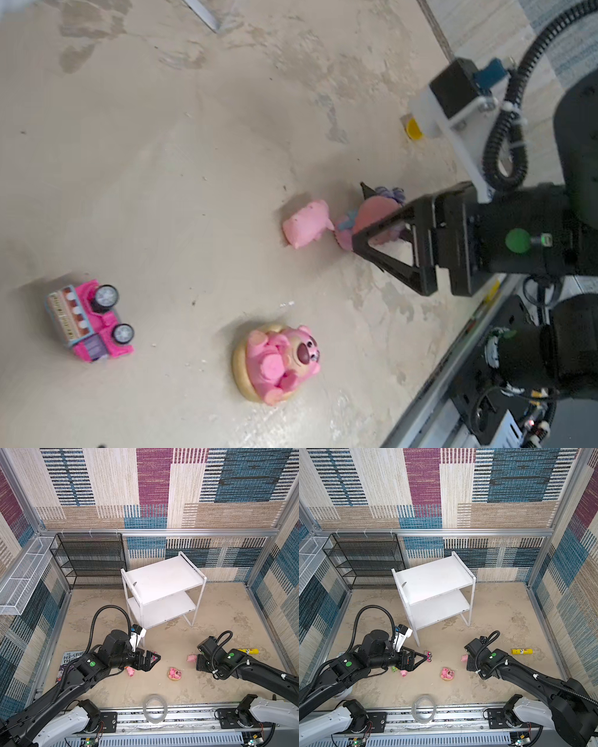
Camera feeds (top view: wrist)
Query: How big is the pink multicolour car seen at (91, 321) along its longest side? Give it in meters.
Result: Approx. 0.042m
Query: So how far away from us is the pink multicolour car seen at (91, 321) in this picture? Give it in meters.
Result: Approx. 0.226m
